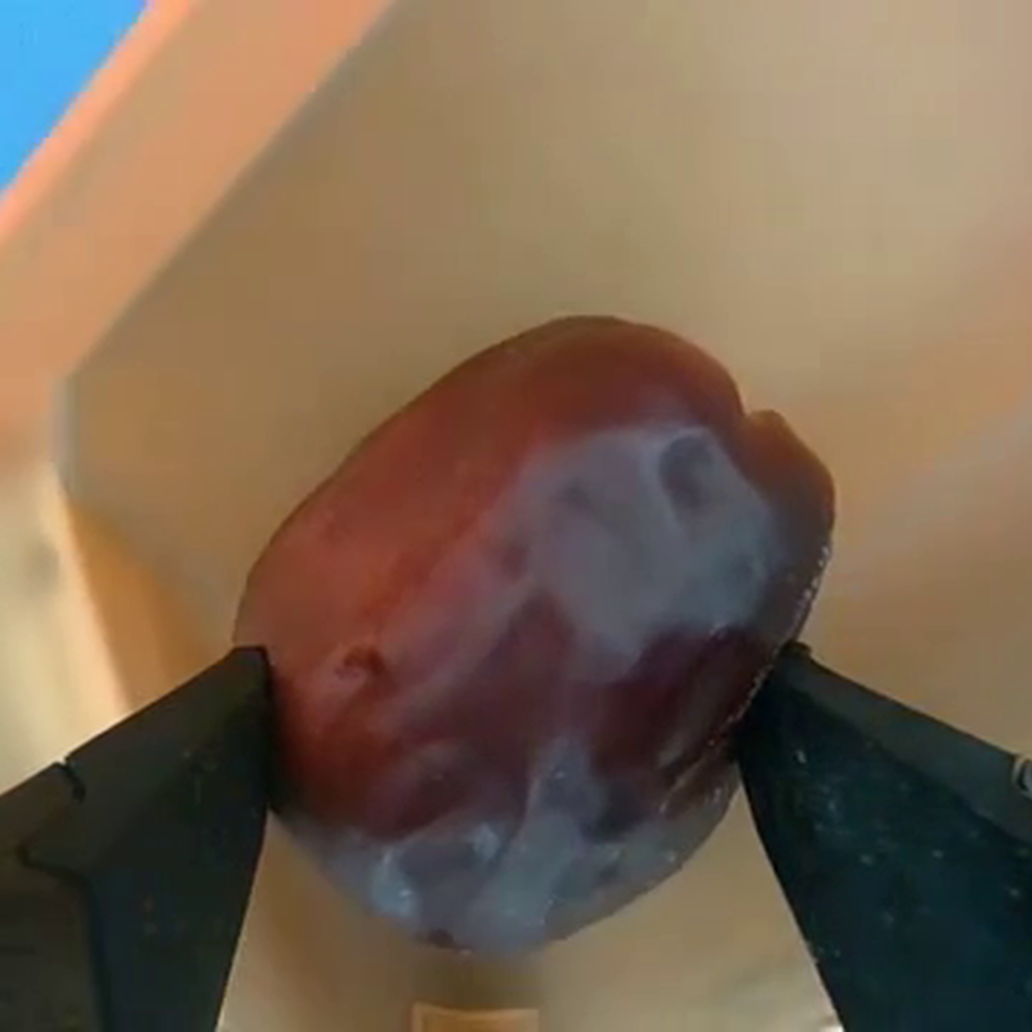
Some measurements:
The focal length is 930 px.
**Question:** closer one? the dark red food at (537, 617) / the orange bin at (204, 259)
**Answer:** dark red food

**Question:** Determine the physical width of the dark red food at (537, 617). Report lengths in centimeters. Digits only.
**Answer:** 6.8

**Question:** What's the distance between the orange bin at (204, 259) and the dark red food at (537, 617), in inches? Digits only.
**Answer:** 3.3

